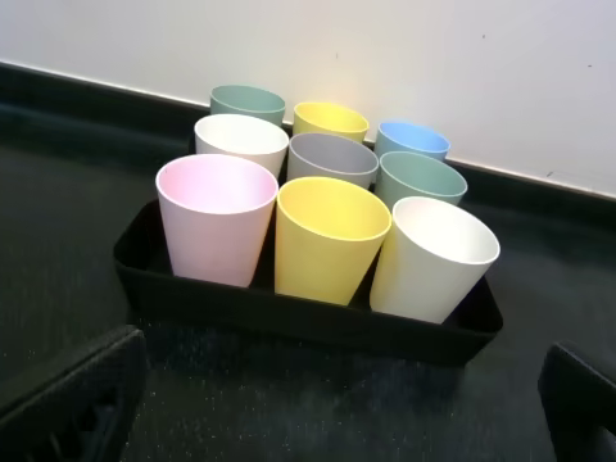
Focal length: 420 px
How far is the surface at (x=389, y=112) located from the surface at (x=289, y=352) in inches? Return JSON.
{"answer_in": 14.2}
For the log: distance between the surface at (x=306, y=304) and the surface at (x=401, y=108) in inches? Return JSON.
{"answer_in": 13.6}
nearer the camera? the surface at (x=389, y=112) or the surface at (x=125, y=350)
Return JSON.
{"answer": "surface at (x=125, y=350)"}
